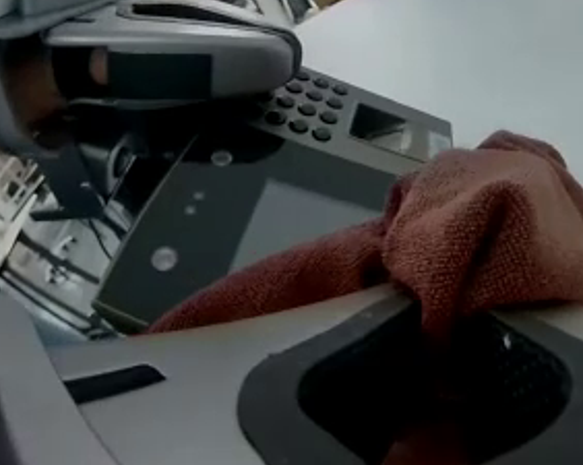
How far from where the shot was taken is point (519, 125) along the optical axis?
170 millimetres

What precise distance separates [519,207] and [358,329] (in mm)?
54

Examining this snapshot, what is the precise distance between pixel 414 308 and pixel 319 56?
48.5 centimetres

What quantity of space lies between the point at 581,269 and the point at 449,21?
392mm

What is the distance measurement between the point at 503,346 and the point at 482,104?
0.683 ft

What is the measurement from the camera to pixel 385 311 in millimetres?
87

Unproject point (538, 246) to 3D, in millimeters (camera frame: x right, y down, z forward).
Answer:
(64, 8, 68)

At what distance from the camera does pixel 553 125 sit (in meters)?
0.151

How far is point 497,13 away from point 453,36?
70mm

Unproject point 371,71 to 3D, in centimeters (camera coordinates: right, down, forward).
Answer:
(8.5, -19.3, 34.2)

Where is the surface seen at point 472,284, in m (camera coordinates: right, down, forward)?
(0.048, 0.017, 0.080)

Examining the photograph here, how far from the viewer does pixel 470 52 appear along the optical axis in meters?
0.248

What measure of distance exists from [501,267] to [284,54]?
11.1 cm

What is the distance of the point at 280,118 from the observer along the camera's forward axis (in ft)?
0.459

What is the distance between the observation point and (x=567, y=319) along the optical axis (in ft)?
0.207

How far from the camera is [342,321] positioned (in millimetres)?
86

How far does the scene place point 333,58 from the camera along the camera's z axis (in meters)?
0.431

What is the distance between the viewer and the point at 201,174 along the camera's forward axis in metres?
0.124
